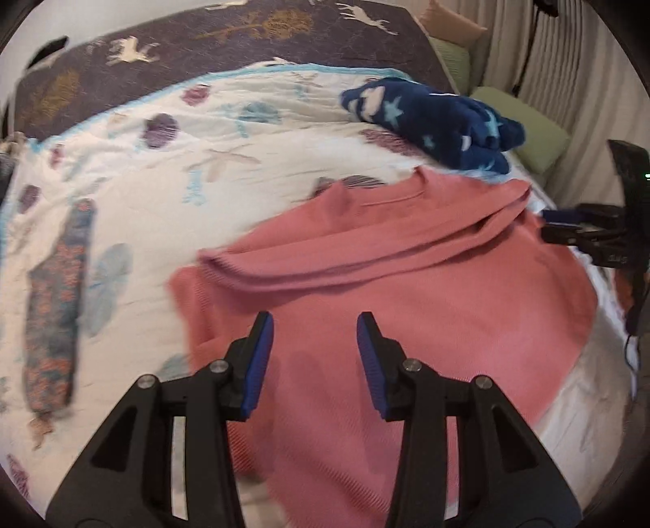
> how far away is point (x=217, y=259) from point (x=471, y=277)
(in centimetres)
19.4 cm
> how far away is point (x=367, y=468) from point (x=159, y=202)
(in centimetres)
31.9 cm
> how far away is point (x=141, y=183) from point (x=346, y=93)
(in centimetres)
47.1 cm
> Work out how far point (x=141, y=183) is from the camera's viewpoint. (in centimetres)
29.4 cm
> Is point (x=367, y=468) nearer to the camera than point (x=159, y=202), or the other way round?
Point (x=367, y=468)
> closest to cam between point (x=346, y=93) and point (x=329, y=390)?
Point (x=329, y=390)
